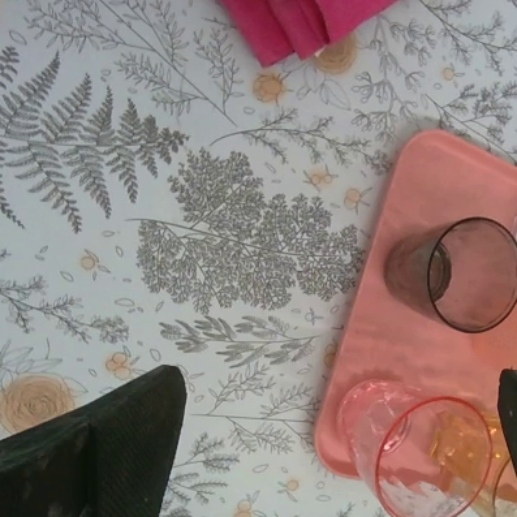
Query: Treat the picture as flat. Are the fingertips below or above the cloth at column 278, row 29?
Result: The fingertips appear below the cloth at column 278, row 29 in the picture.
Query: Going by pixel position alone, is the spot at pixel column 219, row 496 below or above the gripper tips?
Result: In the image, the spot at pixel column 219, row 496 is below the gripper tips.
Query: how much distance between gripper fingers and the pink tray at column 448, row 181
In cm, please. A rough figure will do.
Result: 29 cm from the fingertips.
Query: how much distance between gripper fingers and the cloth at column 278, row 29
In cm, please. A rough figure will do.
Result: 27 cm from the fingertips.
